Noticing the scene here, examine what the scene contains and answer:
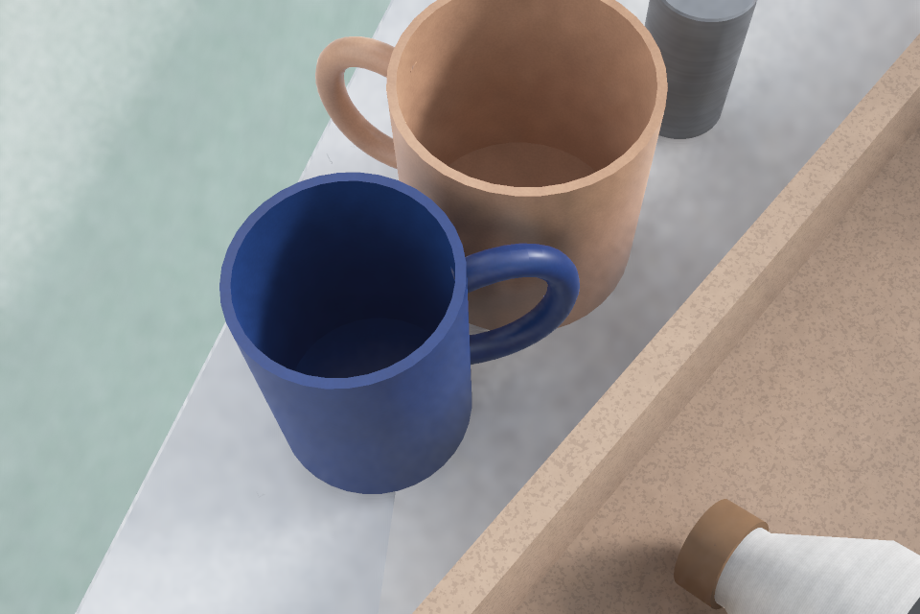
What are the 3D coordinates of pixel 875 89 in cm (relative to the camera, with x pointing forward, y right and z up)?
(32.0, 13.0, 6.8)

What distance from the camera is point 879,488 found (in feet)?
1.100

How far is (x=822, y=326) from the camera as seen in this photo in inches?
14.28

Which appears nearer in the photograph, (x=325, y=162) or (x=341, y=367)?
(x=341, y=367)

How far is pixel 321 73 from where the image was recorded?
1.142ft

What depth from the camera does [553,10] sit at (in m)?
0.336

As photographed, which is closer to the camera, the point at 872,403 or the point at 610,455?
the point at 610,455

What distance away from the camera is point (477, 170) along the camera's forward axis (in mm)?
396

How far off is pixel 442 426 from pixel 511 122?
13.3cm

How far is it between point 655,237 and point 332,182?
14.5cm

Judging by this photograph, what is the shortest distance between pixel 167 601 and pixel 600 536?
0.141 metres

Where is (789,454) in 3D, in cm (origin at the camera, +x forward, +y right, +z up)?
(34.1, 11.0, -4.9)

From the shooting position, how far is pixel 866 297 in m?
0.368

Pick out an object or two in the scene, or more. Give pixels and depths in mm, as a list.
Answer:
- mug (517, 129): 395 mm

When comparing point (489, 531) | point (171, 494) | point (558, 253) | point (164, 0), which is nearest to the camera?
point (489, 531)

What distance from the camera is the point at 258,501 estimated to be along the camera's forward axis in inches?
13.50

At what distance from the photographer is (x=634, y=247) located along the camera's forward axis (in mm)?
383
